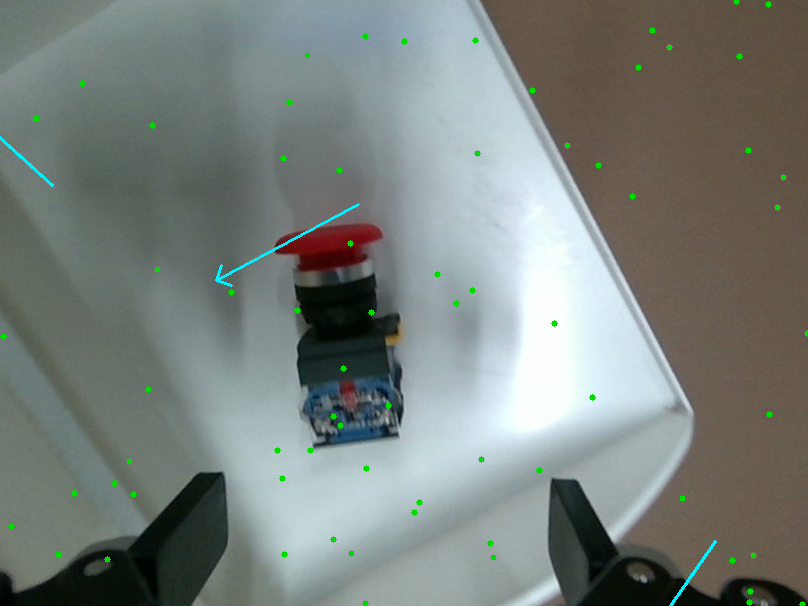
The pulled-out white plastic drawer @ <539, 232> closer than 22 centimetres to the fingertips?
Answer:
Yep
